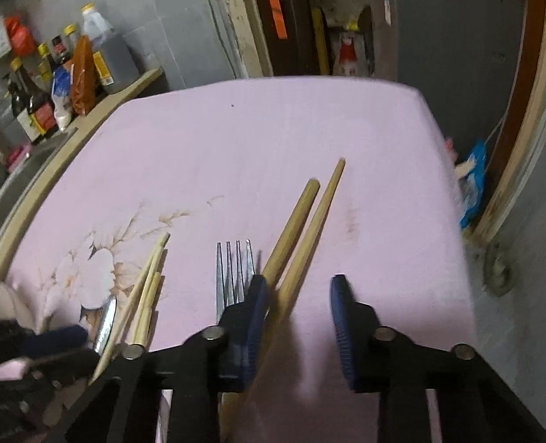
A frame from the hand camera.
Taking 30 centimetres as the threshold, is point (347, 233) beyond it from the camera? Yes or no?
No

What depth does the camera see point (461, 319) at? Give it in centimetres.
10.5 centimetres

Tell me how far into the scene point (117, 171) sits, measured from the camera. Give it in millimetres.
261 millimetres

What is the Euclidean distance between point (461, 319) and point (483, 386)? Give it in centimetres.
6.7 centimetres

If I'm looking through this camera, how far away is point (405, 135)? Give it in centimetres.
19.5 centimetres

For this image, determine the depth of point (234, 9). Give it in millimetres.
421 millimetres

